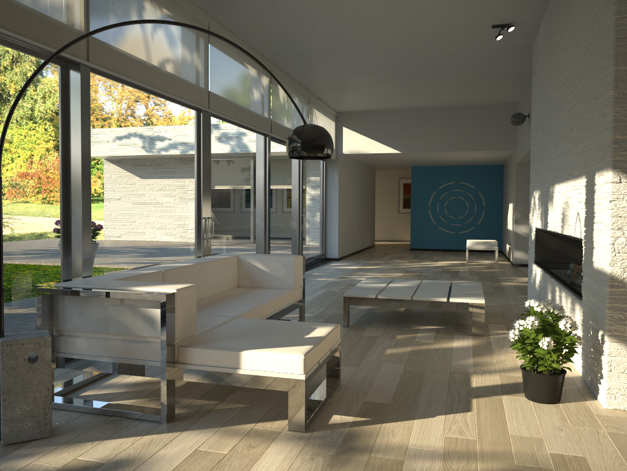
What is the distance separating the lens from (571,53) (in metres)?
4.02

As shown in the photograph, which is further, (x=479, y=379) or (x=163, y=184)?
(x=163, y=184)

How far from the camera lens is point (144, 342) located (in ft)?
9.28

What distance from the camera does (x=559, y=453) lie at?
2.39 metres

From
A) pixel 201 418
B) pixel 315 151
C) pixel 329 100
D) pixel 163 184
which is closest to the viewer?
pixel 201 418

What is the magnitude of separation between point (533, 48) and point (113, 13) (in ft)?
15.5

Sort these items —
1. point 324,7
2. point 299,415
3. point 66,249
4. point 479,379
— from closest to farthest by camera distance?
point 299,415 → point 479,379 → point 66,249 → point 324,7

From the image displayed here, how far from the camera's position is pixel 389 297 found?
4.79m

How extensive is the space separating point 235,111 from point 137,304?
12.8ft

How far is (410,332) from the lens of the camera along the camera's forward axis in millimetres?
4716

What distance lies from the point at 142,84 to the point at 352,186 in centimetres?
840

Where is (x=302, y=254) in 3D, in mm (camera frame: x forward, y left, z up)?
(9363, 195, -443)

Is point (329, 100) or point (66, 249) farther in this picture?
point (329, 100)

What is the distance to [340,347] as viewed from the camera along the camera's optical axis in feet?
10.8

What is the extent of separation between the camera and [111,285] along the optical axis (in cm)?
290

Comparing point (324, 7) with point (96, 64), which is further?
point (324, 7)

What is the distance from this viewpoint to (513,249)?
10.5m

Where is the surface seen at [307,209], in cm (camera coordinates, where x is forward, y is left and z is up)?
(1008, 12, 35)

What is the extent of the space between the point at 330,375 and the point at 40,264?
2.08 meters

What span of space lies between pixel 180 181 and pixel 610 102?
3.71m

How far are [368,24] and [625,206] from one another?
376 centimetres

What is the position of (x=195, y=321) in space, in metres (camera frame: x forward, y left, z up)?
(2.96, 0.65, -0.51)

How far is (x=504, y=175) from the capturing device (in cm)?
1312
